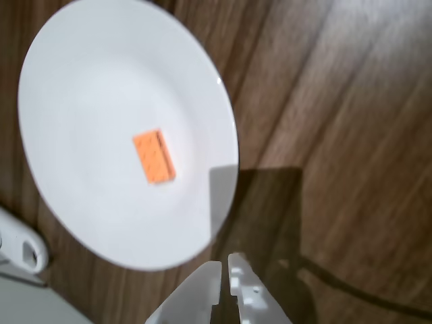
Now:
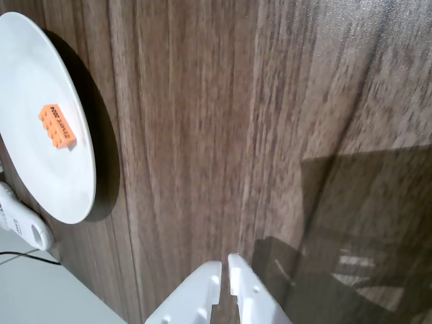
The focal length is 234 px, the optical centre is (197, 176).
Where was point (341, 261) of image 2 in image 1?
out of view
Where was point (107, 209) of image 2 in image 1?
hidden
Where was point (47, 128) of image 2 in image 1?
[143, 157]
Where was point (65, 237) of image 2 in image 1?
[75, 262]
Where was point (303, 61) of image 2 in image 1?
out of view
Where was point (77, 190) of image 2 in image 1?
[153, 230]
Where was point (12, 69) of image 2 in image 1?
[82, 57]
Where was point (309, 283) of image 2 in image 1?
out of view
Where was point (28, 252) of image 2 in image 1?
[1, 267]
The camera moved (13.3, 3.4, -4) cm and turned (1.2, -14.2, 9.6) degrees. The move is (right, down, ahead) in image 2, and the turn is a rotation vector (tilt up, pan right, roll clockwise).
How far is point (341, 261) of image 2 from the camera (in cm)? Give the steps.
In image 1: out of view, so can't triangulate
Depth by eye ≈ 11.1 cm
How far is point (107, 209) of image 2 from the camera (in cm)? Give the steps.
In image 1: hidden, so can't triangulate
Depth by eye ≈ 23.3 cm
